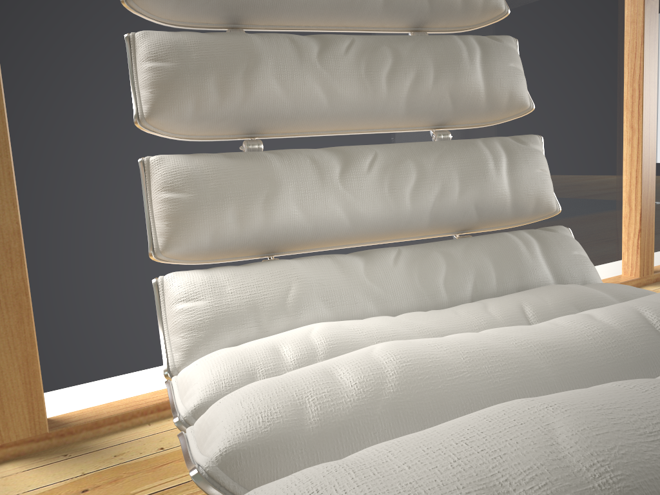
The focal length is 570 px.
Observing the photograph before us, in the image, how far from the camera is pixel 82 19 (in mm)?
1035

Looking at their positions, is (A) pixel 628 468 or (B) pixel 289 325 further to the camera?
(B) pixel 289 325

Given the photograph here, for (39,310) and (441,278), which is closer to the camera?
(441,278)

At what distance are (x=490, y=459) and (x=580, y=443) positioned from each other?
36 millimetres

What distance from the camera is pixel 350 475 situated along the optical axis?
22cm

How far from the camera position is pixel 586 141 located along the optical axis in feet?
5.76

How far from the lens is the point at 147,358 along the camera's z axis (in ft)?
3.77

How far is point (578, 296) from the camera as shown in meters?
0.61

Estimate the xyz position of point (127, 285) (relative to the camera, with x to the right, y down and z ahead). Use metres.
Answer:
(-0.39, 0.11, 1.12)

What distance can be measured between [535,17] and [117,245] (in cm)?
127

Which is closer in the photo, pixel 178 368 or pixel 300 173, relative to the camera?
pixel 178 368

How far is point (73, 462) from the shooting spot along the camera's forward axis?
1.00 meters

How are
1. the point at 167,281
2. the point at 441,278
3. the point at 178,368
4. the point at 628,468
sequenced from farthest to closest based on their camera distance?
the point at 441,278, the point at 167,281, the point at 178,368, the point at 628,468

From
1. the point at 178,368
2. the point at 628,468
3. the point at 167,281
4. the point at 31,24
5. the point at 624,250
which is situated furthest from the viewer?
the point at 624,250

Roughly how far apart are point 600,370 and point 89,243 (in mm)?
937

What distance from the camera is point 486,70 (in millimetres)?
795

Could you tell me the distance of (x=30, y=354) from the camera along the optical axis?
1024 millimetres

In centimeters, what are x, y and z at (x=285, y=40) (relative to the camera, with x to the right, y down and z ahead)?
(-6, -24, 71)

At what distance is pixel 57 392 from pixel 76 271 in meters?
0.23

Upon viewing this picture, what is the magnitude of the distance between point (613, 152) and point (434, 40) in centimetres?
130

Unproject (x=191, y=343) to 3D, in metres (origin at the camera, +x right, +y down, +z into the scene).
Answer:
(-0.14, 0.11, 0.56)

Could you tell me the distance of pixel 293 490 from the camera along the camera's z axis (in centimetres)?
23

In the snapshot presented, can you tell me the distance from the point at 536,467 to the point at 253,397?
0.18 m
